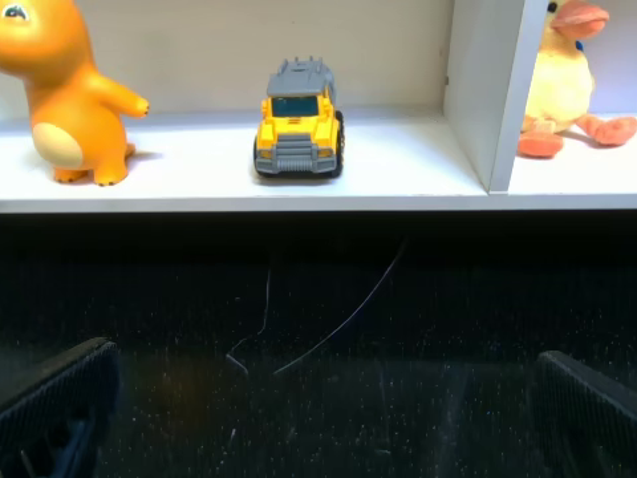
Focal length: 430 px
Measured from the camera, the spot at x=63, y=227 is 45.8 centimeters away.
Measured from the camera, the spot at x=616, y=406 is 7.2 centimeters away.
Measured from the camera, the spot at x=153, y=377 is 28.5 centimeters away.
